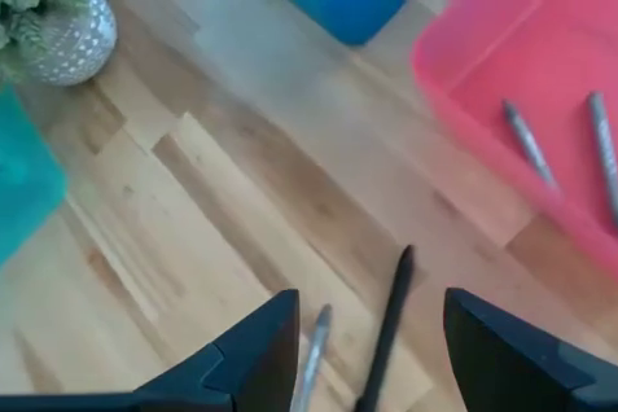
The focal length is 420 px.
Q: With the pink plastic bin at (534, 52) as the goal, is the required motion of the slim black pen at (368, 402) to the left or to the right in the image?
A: right
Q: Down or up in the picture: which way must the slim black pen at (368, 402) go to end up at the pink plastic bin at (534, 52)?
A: up
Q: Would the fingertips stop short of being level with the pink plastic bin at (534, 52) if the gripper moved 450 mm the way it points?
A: no
